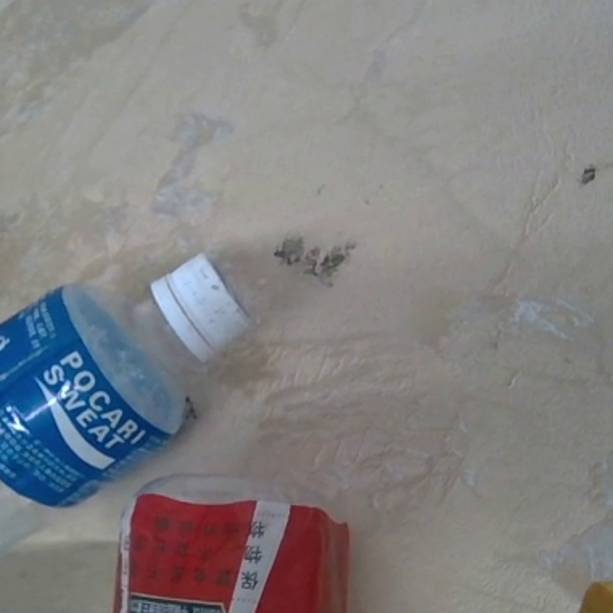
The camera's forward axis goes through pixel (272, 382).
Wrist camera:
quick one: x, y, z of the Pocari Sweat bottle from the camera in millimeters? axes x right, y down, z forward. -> (-60, 4, 185)
